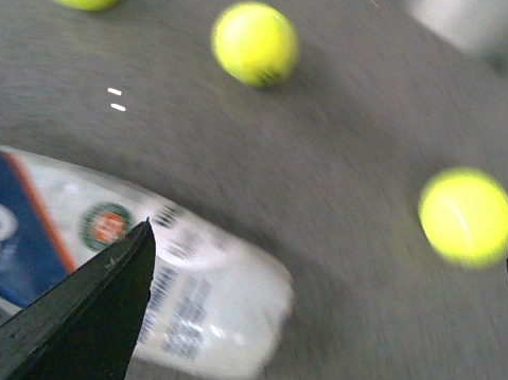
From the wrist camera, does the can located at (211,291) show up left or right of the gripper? That's left.
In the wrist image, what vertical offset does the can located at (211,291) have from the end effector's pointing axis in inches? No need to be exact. Shift 5 inches down to line up.
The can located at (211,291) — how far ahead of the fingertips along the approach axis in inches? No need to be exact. About 3 inches.
